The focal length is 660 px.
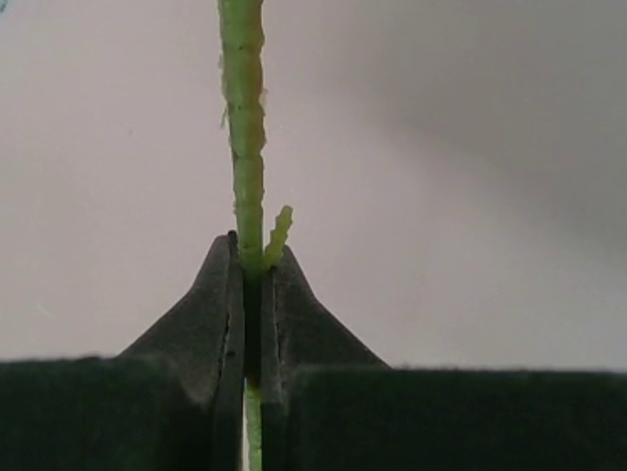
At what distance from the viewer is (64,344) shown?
0.284 m

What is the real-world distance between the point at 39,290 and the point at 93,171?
0.072 m

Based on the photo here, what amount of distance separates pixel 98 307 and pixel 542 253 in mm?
178

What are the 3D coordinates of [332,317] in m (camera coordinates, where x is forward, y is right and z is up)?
(0.101, 0.003, -0.012)

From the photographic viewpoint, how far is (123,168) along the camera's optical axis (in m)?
0.238

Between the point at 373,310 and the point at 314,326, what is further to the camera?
the point at 373,310

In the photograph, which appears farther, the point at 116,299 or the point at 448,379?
the point at 116,299

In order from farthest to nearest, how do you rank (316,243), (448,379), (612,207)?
(316,243)
(612,207)
(448,379)

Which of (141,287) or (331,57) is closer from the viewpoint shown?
(331,57)

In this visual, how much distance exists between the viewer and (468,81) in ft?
0.518

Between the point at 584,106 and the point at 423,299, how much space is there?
2.49 inches

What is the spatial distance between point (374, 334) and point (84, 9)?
15.7 cm

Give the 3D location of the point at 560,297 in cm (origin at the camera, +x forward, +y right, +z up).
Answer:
(15.7, 5.6, -1.4)

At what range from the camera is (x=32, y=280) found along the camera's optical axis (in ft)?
0.949

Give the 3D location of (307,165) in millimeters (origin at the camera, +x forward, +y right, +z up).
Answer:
(191, -2, 21)

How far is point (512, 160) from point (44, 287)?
0.212 m

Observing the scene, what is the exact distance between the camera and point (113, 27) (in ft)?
0.741

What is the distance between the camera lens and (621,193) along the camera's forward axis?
144 millimetres

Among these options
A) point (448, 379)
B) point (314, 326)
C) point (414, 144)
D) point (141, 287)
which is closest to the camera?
point (448, 379)

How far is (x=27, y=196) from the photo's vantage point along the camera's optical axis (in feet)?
0.917

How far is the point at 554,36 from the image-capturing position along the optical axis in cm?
14.5

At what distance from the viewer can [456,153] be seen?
0.164 m

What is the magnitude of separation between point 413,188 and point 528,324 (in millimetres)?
43
